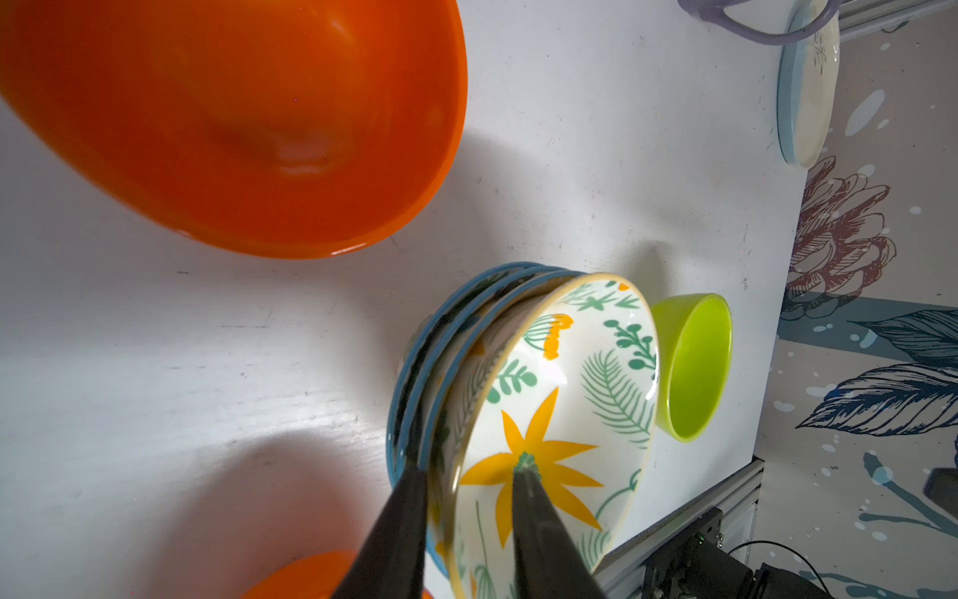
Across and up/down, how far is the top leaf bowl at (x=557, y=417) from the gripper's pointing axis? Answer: To center the top leaf bowl at (x=557, y=417) on the tool axis, the gripper moves 4.3 cm to the right and 4.3 cm down.
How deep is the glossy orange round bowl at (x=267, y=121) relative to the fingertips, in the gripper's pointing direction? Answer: 7.5 cm.
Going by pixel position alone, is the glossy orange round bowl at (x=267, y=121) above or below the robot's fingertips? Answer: In the frame, the glossy orange round bowl at (x=267, y=121) is above the robot's fingertips.
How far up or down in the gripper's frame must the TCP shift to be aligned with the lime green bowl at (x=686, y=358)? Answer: For the arm to point straight at the lime green bowl at (x=686, y=358), its up/down shift in the gripper's frame is 9.7 cm down.
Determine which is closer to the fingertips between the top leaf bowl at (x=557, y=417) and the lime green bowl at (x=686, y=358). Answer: Go with the top leaf bowl.
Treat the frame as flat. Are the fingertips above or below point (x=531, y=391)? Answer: In the frame, the fingertips are below point (x=531, y=391).
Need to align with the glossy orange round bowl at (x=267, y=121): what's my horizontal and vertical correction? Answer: Jog 7.6 cm to the left and 8.5 cm up.
